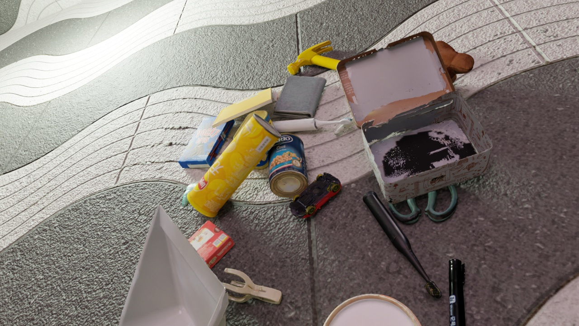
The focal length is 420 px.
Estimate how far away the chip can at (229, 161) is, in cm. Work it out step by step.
Opposite edges: (268, 122), (197, 210)
Physical size across the view ≈ 22.1 cm
Size in the image = sqrt((268 - 197)^2 + (210 - 122)^2) = 113 px
Distance = focal length * physical size / size in the image = 420 * 22.1 / 113 = 82.1 cm
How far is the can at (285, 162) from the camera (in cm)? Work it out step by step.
Opposite edges: (283, 134), (290, 199)
Physical size across the view ≈ 12.8 cm
Size in the image = sqrt((290 - 283)^2 + (199 - 134)^2) = 65 px
Distance = focal length * physical size / size in the image = 420 * 12.8 / 65 = 82.7 cm
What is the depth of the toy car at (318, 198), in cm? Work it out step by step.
Opposite edges: (295, 216), (335, 177)
Physical size across the view ≈ 10.3 cm
Size in the image = sqrt((335 - 295)^2 + (216 - 177)^2) = 56 px
Distance = focal length * physical size / size in the image = 420 * 10.3 / 56 = 77.2 cm
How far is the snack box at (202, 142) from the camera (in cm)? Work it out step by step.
Opposite edges: (215, 117), (184, 167)
Physical size across the view ≈ 14.5 cm
Size in the image = sqrt((215 - 184)^2 + (167 - 117)^2) = 59 px
Distance = focal length * physical size / size in the image = 420 * 14.5 / 59 = 103.2 cm
